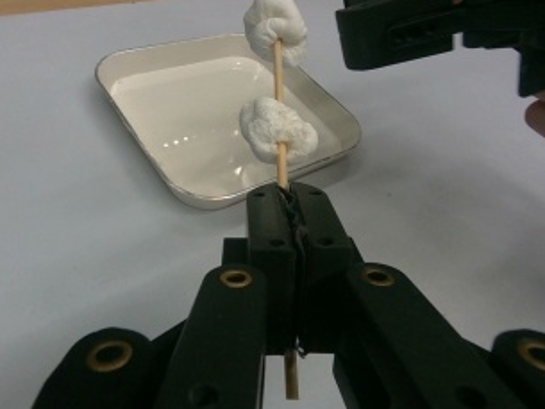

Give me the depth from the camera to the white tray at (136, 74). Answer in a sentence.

The distance from the camera to the white tray at (136, 74) comes out to 0.284 m.

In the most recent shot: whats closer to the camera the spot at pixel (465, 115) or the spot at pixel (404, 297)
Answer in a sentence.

Between the spot at pixel (465, 115) and the spot at pixel (404, 297), the one closer to the camera is the spot at pixel (404, 297).

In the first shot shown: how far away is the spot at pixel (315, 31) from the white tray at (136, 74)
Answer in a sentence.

The vector from the white tray at (136, 74) to the spot at pixel (315, 31) has a length of 0.203 m.

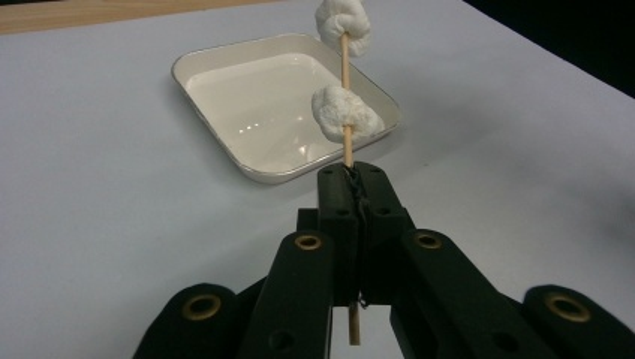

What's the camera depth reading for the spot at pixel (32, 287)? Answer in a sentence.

The camera sees the spot at pixel (32, 287) at a depth of 0.159 m.

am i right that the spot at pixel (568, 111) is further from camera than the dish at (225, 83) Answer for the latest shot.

yep

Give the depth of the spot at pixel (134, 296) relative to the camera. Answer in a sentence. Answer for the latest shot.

The distance from the camera to the spot at pixel (134, 296) is 0.165 m.

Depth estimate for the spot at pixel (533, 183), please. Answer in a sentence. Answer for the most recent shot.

The distance from the camera to the spot at pixel (533, 183) is 0.273 m.

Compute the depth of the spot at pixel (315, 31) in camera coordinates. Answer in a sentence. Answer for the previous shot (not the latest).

Measured from the camera, the spot at pixel (315, 31) is 0.401 m away.

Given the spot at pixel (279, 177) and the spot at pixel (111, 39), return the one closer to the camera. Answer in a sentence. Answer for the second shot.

In the comparison between the spot at pixel (279, 177) and the spot at pixel (111, 39), the closer to the camera is the spot at pixel (279, 177).

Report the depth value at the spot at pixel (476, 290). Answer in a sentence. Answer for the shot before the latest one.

The spot at pixel (476, 290) appears at a camera distance of 0.237 m.

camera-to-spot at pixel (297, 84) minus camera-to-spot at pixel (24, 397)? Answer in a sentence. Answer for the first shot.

Relative to the spot at pixel (24, 397), the spot at pixel (297, 84) is further back by 0.166 m.

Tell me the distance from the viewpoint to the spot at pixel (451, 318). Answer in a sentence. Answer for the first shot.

The spot at pixel (451, 318) has a depth from the camera of 0.220 m.

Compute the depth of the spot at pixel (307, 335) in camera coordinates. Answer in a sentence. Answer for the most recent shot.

The z-distance from the camera to the spot at pixel (307, 335) is 0.049 m.

